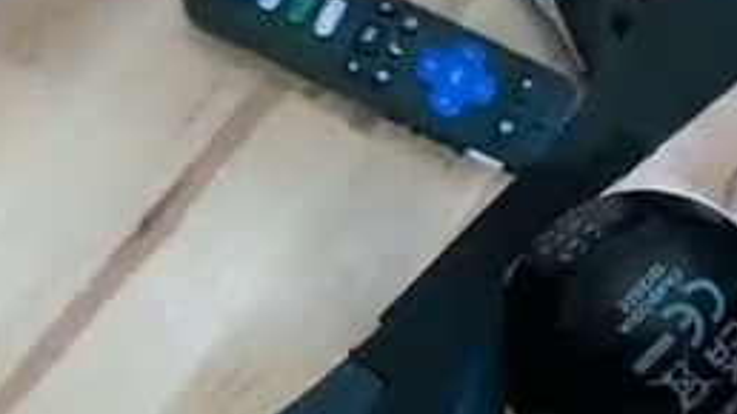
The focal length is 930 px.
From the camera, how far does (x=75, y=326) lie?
0.310 m

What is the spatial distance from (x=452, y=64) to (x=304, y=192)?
65mm

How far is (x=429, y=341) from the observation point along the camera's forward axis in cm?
7.9

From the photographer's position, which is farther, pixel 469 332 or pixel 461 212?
pixel 461 212

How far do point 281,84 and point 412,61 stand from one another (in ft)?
0.158

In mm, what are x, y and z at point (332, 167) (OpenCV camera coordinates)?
(-10, -14, 320)

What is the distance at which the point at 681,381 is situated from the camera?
85 mm

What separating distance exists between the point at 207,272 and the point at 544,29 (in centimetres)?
14.1

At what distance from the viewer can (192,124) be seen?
1.062 feet

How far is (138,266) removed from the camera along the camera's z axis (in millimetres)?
314

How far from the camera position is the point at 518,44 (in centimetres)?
32.4

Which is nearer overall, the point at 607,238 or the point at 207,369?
the point at 607,238

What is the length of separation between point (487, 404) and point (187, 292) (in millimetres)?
242

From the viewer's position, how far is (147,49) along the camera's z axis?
329 mm

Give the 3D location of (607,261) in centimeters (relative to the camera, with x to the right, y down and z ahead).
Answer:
(2.3, 0.5, 8.8)

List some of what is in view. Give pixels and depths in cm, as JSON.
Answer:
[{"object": "remote control", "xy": [381, 52], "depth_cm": 30.9}]

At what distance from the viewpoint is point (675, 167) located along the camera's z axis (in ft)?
1.029
